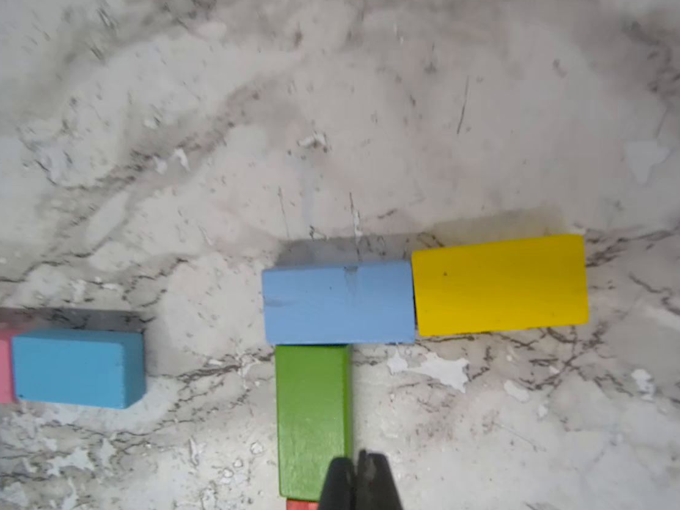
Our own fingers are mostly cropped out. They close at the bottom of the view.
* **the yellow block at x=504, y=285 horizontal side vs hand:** Right
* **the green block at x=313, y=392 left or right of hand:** Left
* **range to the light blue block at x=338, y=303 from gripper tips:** 7.3 cm
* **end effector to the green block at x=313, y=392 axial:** 6.1 cm
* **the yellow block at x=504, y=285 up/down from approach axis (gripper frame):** 1.0 cm up
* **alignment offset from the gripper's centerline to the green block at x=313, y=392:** 1.4 cm left and 3.4 cm down
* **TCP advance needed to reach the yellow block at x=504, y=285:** 6.6 cm
